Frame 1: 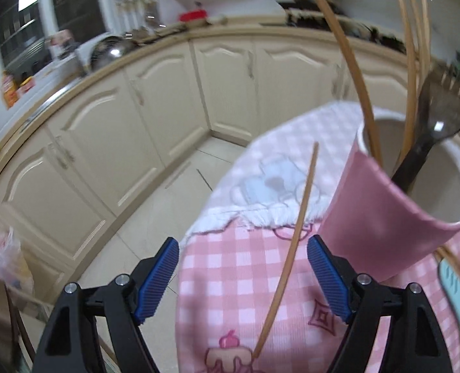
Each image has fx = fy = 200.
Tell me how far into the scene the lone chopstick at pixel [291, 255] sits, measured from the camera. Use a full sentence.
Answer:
The lone chopstick at pixel [291, 255] has a depth from the camera of 15.1 cm.
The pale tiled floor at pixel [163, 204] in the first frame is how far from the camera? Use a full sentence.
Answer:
The camera's distance to the pale tiled floor at pixel [163, 204] in the first frame comes out to 111.1 cm.
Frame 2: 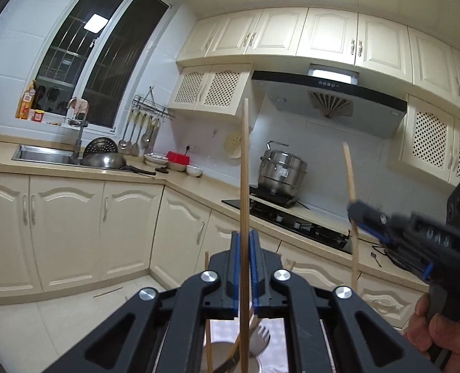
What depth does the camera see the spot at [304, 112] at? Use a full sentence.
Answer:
The z-distance from the camera to the spot at [304, 112] is 132.1 cm.
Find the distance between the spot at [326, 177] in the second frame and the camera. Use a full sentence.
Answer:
The distance from the camera to the spot at [326, 177] in the second frame is 129.2 cm.
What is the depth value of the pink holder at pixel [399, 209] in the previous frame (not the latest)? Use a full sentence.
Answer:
In camera coordinates, the pink holder at pixel [399, 209] in the previous frame (not the latest) has a depth of 5.5 cm.
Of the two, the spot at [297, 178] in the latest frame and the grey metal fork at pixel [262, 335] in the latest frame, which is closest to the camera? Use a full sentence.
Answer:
From the camera's viewpoint, the closer of the spot at [297, 178] in the latest frame and the grey metal fork at pixel [262, 335] in the latest frame is the grey metal fork at pixel [262, 335] in the latest frame.
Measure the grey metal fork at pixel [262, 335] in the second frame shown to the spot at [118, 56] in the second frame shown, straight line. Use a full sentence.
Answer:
The direct distance between the grey metal fork at pixel [262, 335] in the second frame shown and the spot at [118, 56] in the second frame shown works out to 182.7 cm.
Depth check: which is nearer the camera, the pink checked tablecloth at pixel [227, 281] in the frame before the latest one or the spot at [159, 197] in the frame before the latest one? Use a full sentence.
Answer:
For the pink checked tablecloth at pixel [227, 281] in the frame before the latest one versus the spot at [159, 197] in the frame before the latest one, closer to the camera is the pink checked tablecloth at pixel [227, 281] in the frame before the latest one.
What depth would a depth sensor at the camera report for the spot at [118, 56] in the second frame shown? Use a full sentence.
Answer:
The photo places the spot at [118, 56] in the second frame shown at a depth of 116.1 cm.
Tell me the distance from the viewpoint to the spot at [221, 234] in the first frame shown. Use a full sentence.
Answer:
The distance from the camera to the spot at [221, 234] in the first frame shown is 17.4 cm.
